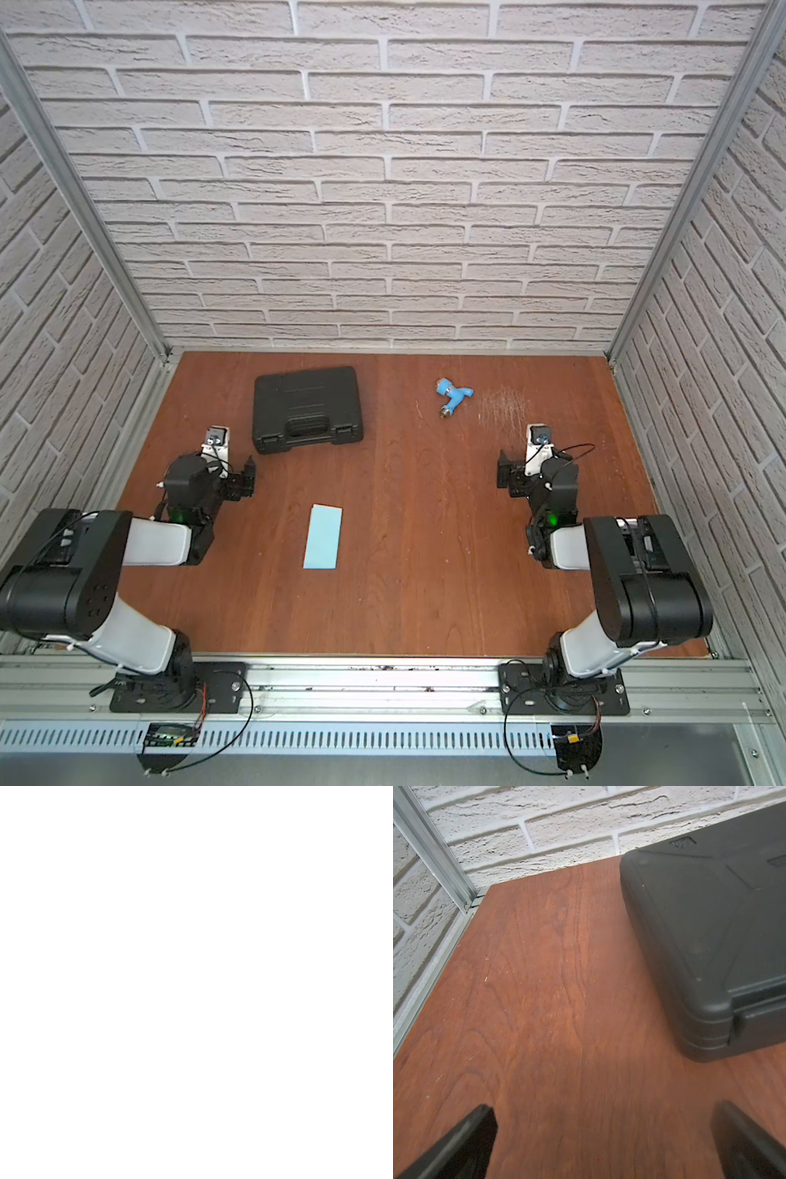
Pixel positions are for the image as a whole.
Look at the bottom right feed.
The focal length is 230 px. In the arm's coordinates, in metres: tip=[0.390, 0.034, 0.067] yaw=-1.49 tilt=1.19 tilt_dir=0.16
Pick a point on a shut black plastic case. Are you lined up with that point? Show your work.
Shut black plastic case: pixel (763, 927)
Where the gripper would land if lowered vertically: (626, 1136)
Error right in the image ≈ 0.094 m
Error up in the image ≈ 0.084 m
Image right, in the arm's axes = (cos(yaw), sin(yaw)) = (cos(-1.49), sin(-1.49)) = (0.081, -0.997)
Image up, in the arm's axes = (-sin(yaw), cos(yaw)) = (0.997, 0.081)
Move = error right × image right + error up × image up = 0.094 × (0.081, -0.997) + 0.084 × (0.997, 0.081) = (0.091, -0.087) m
Target = tip + move = (0.390, 0.034) + (0.091, -0.087) = (0.481, -0.053) m
Length of the move = √(0.091² + (-0.087)²) = 0.126 m
Lined up (within 0.02 m)? 0.126 ≥ 0.02, so no
